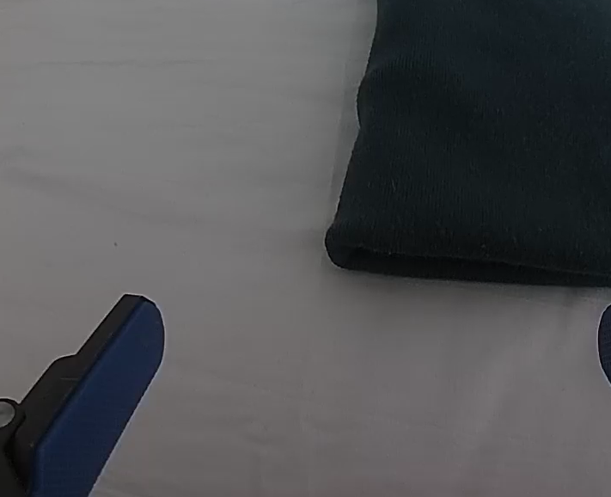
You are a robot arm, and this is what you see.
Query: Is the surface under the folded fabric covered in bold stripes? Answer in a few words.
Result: No, it's plain and pale.
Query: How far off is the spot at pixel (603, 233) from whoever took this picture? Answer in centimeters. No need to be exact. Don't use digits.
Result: Twenty-one centimetres.
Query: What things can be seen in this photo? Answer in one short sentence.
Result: A folded piece of dark cloth lies on a pale sheet, with parts of a gripper at the edges.
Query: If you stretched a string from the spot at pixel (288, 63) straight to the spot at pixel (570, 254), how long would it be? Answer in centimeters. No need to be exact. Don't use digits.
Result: Twenty-one centimetres.
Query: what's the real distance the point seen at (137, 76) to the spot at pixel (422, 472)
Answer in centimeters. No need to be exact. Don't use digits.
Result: Twenty-eight centimetres.
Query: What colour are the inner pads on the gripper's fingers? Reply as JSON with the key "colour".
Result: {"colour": "blue"}
